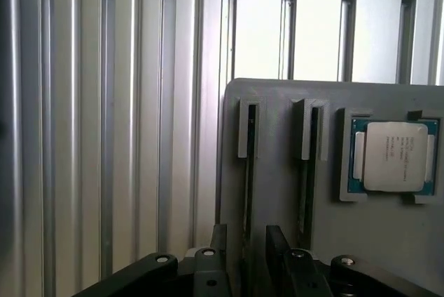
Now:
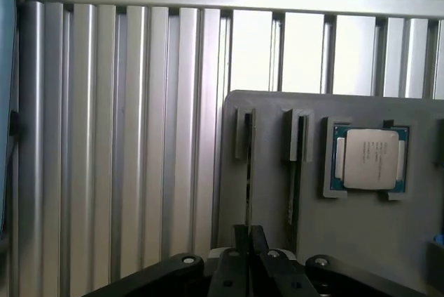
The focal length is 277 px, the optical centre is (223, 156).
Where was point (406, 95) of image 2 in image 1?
[435, 83]
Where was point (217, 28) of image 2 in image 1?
[218, 8]
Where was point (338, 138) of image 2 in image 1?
[357, 133]
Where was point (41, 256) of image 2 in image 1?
[25, 265]
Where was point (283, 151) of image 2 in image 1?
[294, 148]
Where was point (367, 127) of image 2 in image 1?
[390, 120]
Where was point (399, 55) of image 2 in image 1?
[428, 36]
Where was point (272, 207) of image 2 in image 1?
[281, 211]
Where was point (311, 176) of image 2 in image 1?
[325, 176]
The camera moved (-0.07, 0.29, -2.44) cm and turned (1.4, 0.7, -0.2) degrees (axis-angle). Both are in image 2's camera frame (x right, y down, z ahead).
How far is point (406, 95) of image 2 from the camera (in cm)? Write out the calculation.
In image 1: (435, 83)
Lens distortion: small
Without the rotation = (435, 83) rotated by (-1.4, -0.7, 0.2) degrees = (429, 92)
Shift in x = 429 − 406 = 23 px
Pixels from centre = 429 − 223 = 206 px
Depth = (focal length × move right − pixels from centre × move ahead) / shift = (277 × (-0.07) − 206 × (-2.44)) / 23 = (-19.39 − (-502.64)) / 23 = 483.25 / 23 = 21.0 cm
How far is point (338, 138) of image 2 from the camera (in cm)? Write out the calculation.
In image 1: (357, 133)
Lens distortion: small
Without the rotation = (357, 133) rotated by (-1.4, -0.7, 0.2) degrees = (353, 140)
Shift in x = 353 − 338 = 15 px
Pixels from centre = 353 − 223 = 130 px
Depth = (focal length × move right − pixels from centre × move ahead) / shift = (277 × (-0.07) − 130 × (-2.44)) / 15 = (-19.39 − (-317.2)) / 15 = 297.81 / 15 = 19.9 cm
